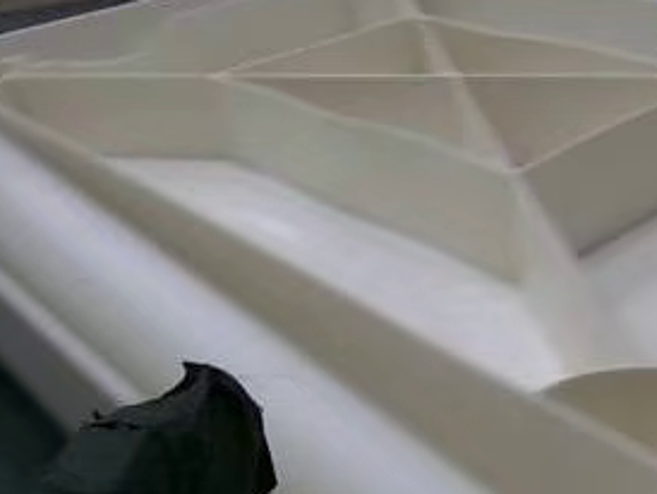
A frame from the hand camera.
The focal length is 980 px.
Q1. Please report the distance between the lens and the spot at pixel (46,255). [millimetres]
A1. Looking through the camera, the spot at pixel (46,255) is about 269 millimetres away.

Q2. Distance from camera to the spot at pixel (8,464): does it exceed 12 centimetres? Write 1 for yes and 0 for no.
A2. 1

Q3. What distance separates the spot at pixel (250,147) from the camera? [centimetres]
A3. From the viewpoint of this photo, the spot at pixel (250,147) is 37.8 centimetres away.

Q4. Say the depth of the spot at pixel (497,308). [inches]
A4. The camera sees the spot at pixel (497,308) at a depth of 10.0 inches.

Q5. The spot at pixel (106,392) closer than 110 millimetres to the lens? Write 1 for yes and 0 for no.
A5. 0

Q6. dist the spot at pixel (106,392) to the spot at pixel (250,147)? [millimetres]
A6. The Euclidean distance from the spot at pixel (106,392) to the spot at pixel (250,147) measures 175 millimetres.

